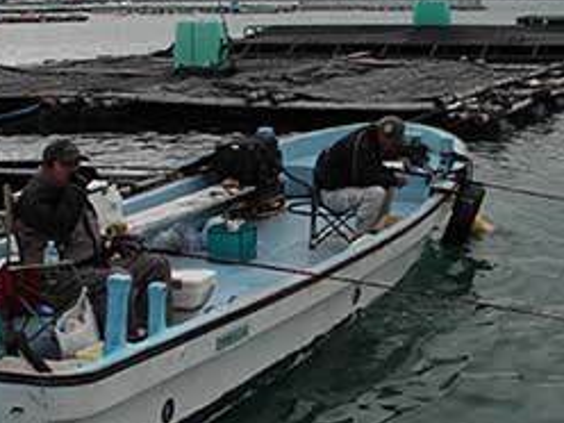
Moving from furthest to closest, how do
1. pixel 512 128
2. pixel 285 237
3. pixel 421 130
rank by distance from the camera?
pixel 512 128 → pixel 421 130 → pixel 285 237

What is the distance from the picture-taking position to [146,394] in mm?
7805

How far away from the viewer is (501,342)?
39.0 feet

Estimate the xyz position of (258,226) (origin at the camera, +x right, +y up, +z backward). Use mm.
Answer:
(-272, -167, -13880)

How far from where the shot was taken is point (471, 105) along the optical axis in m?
29.5

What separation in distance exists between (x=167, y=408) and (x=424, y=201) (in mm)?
7579

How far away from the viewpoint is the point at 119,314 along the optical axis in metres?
7.58

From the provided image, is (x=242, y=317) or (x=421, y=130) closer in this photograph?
(x=242, y=317)

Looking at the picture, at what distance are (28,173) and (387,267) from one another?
7800mm

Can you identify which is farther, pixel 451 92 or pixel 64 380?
pixel 451 92

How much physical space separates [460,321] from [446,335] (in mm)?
555

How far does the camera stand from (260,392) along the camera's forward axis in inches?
387

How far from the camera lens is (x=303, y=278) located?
993 centimetres

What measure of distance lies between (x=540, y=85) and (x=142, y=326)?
28328mm

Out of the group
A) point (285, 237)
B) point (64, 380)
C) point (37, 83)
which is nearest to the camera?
point (64, 380)

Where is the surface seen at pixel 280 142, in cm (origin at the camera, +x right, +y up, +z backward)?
(-2, 93, -1650)

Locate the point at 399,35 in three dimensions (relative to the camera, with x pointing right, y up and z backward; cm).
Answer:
(516, 784, -5564)

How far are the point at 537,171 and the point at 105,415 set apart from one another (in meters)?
17.6

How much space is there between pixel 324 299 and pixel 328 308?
0.31m

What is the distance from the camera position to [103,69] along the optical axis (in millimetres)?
42532

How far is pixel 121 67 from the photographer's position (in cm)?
4350

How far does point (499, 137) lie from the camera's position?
92.4 ft

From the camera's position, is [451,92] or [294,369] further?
[451,92]
